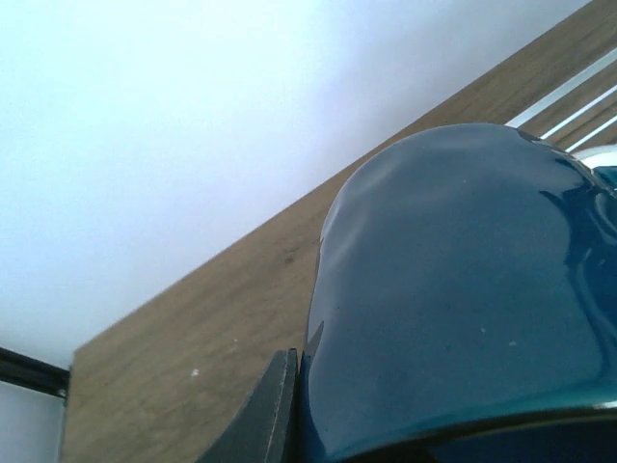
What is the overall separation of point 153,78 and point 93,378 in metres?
0.42

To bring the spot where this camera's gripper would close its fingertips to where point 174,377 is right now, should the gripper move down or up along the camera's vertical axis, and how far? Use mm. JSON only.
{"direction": "down", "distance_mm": 142}

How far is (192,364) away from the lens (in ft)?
1.52

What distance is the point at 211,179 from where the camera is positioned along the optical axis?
0.49 metres

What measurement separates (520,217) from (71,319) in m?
0.63

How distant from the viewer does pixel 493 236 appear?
7.4 centimetres

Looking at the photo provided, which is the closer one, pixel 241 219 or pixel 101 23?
pixel 101 23

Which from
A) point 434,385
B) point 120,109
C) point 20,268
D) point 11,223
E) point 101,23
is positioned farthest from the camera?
point 20,268

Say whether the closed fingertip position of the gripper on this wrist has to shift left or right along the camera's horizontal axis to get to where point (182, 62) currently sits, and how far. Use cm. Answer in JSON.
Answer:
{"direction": "left", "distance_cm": 13.6}

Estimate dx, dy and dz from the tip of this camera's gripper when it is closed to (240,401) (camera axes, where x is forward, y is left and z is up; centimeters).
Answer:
(31.0, 7.8, -14.5)

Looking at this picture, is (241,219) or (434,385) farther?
(241,219)

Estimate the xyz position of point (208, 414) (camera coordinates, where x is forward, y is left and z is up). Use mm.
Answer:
(413, 114, -197)

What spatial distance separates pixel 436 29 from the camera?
0.47m

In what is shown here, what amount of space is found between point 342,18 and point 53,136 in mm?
336

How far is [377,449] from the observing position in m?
0.05

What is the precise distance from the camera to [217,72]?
40.9cm

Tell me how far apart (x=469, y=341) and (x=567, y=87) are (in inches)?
20.37

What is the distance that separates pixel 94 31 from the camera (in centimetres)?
34.8

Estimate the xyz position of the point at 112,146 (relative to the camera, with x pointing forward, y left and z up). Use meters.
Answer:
(0.418, 0.223, 0.099)

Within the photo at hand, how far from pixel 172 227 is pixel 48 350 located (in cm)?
29.0

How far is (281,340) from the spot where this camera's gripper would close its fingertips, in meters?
0.34

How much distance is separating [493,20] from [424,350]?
22.04 inches

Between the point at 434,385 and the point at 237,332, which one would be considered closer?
the point at 434,385

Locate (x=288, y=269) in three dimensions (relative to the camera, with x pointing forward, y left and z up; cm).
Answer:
(48.4, 3.0, -4.4)

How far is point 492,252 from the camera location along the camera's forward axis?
0.237ft

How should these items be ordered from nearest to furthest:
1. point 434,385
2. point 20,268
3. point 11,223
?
point 434,385
point 11,223
point 20,268

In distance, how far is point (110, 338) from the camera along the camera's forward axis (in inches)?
22.30
